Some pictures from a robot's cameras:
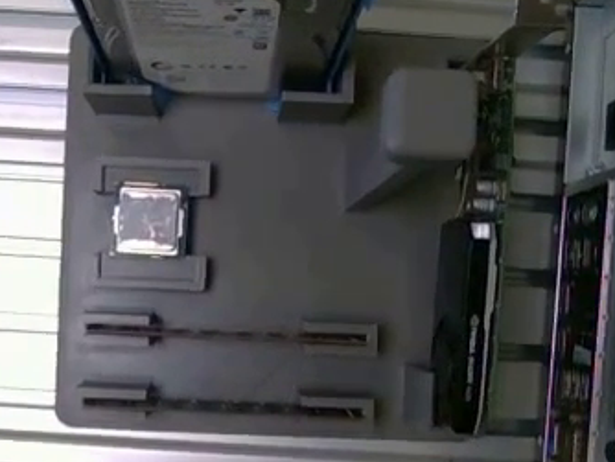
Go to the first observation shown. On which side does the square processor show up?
Left

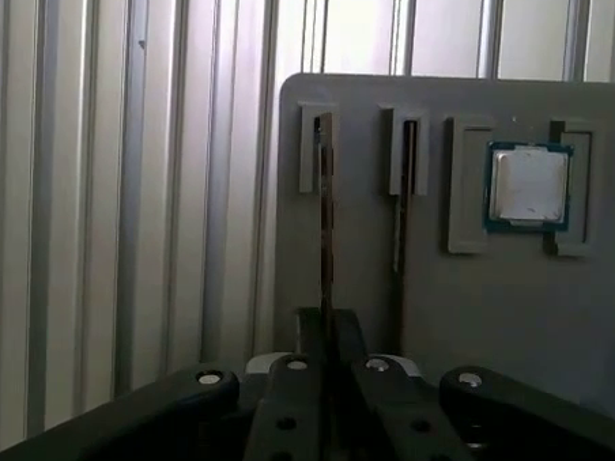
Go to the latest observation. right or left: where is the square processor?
Right

